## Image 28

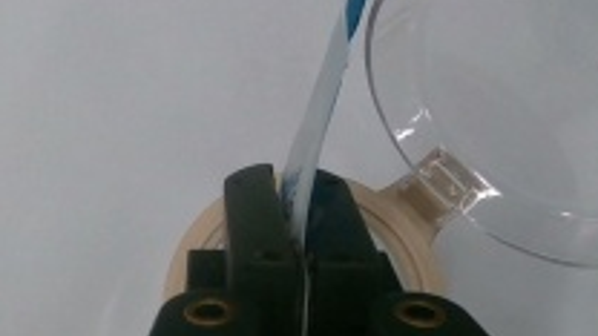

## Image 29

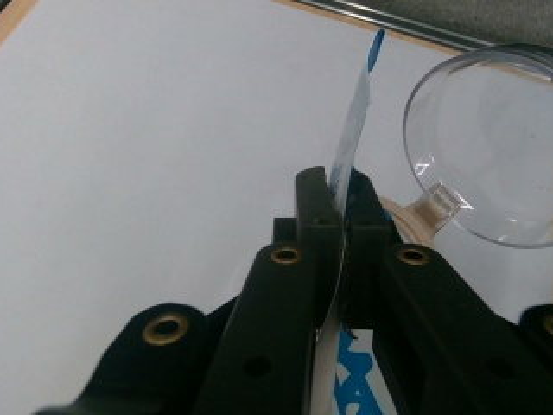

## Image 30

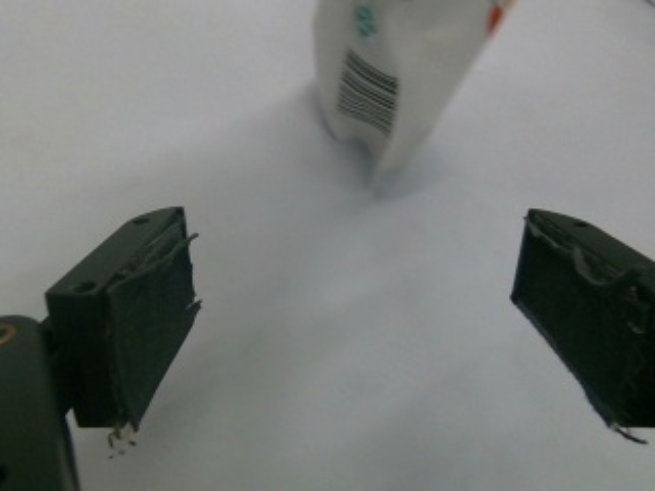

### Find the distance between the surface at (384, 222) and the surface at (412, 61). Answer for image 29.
11.7 inches

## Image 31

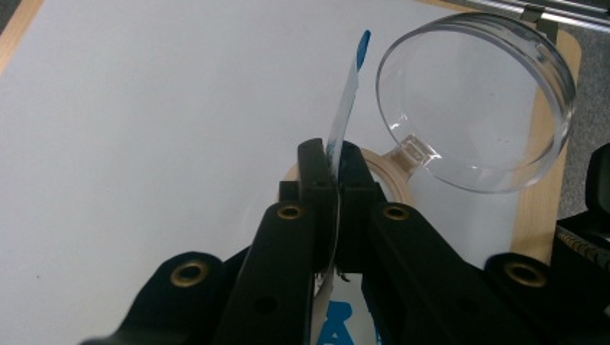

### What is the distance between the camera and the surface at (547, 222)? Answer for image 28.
6.2 inches

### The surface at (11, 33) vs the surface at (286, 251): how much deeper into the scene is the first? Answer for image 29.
11.1 inches

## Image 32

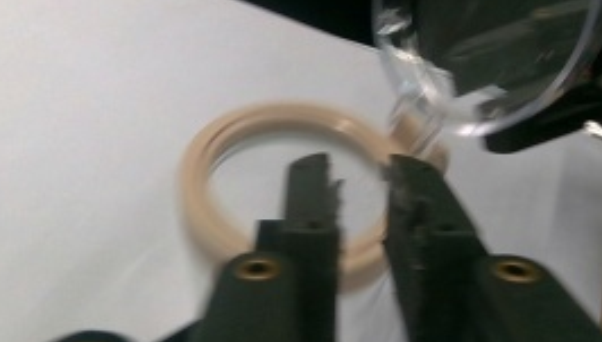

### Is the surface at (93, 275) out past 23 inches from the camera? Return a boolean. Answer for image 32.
false

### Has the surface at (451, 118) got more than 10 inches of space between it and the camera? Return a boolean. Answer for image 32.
false

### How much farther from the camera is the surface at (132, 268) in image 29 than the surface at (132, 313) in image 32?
2.1 inches

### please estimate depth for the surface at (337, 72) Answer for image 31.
11.9 inches

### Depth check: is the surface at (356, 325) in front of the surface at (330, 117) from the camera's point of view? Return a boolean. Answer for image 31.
true

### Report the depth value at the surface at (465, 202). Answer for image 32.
11.6 inches

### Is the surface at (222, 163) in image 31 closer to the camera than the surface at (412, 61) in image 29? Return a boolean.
true

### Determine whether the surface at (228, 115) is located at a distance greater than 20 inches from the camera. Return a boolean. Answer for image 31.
false

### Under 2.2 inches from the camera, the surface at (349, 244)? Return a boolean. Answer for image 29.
false

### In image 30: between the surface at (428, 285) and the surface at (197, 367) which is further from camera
the surface at (428, 285)

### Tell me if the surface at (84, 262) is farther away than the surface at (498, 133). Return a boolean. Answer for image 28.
true

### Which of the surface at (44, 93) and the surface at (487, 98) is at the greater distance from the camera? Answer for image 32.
the surface at (44, 93)

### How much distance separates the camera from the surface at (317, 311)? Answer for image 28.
3.5 inches

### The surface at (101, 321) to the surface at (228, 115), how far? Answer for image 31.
8.0 inches

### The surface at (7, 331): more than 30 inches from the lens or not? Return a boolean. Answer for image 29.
false

